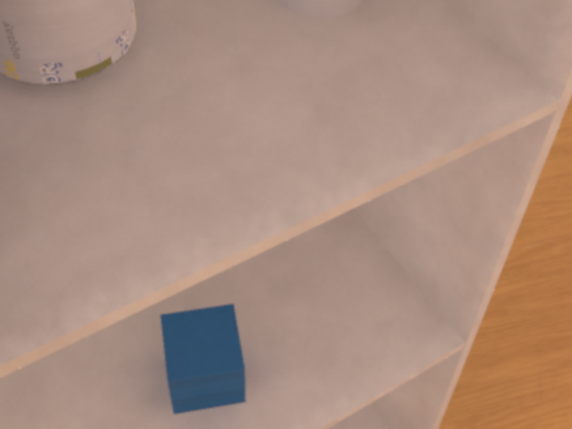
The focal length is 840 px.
From the spot at (96, 43) to the cube @ (203, 359) it is 0.216 m.
The distance between the lens and the cube @ (203, 359) is 0.513 m.
The photo places the spot at (96, 43) at a depth of 0.376 m.
Going straight from the spot at (394, 396) to the spot at (326, 225) covers 0.192 m.
Along the camera's viewing axis, the spot at (403, 408) is 0.727 m out.
distance from the spot at (335, 251) to the spot at (257, 263) is roughly 0.059 m
Between the spot at (231, 293) and the spot at (403, 408), the distance is 0.223 m.
